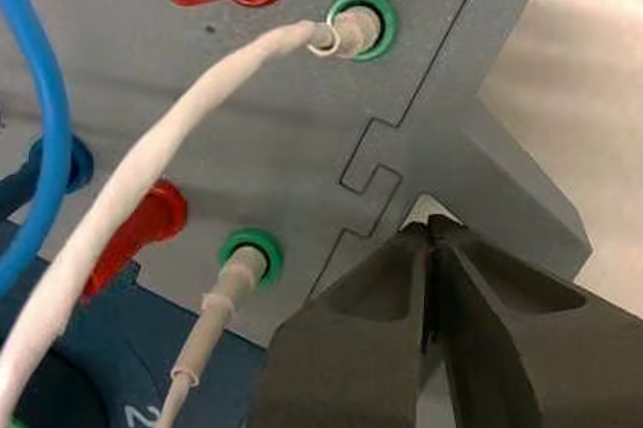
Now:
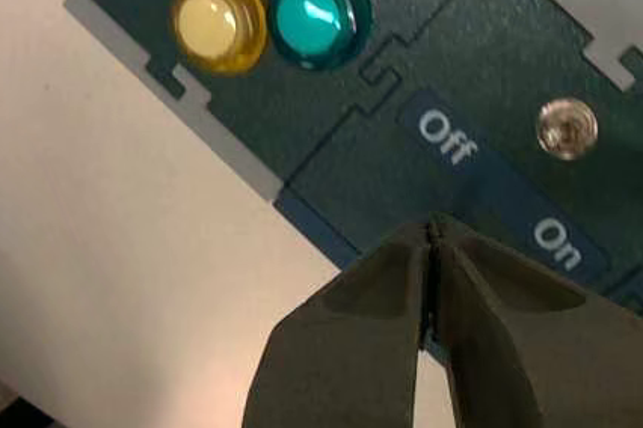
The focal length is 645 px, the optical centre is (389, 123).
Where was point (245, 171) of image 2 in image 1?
out of view
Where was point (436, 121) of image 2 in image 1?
out of view
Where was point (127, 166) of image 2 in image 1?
out of view
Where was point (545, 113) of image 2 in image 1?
out of view
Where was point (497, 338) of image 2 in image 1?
on the gripper
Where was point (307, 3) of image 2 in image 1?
out of view
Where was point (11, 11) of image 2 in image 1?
out of view
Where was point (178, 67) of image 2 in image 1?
out of view
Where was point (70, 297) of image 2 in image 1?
out of view
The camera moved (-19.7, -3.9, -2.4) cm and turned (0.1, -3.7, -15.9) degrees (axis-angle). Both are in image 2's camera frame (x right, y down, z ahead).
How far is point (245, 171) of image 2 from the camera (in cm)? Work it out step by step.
Same point in image 1: out of view, so can't triangulate
Estimated depth ≈ 21.1 cm
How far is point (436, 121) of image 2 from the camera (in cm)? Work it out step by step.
Same point in image 1: out of view, so can't triangulate
Estimated depth ≈ 18.9 cm
